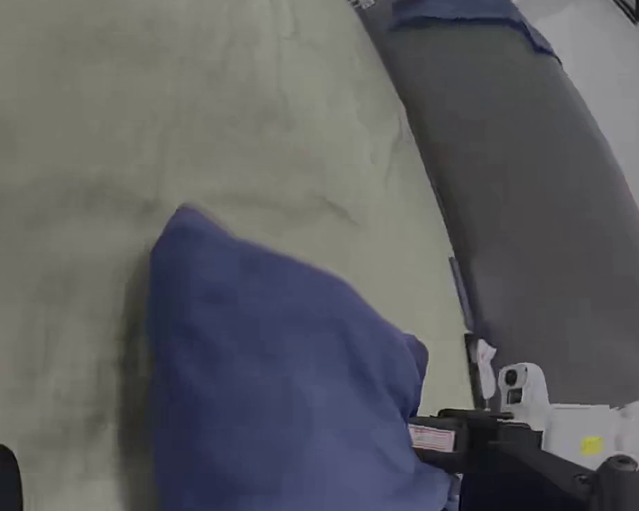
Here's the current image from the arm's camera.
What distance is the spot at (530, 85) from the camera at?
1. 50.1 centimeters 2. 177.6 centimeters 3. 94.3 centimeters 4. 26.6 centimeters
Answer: 3
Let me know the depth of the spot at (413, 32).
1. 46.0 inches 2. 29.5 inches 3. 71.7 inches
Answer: 1
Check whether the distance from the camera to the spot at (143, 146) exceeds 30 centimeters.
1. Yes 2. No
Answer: 2
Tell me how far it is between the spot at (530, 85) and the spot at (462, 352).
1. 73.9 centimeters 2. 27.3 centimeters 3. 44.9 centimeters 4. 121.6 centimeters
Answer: 1
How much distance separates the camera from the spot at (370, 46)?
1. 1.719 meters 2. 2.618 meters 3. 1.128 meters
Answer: 3
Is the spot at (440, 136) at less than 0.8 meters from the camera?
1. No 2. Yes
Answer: 1
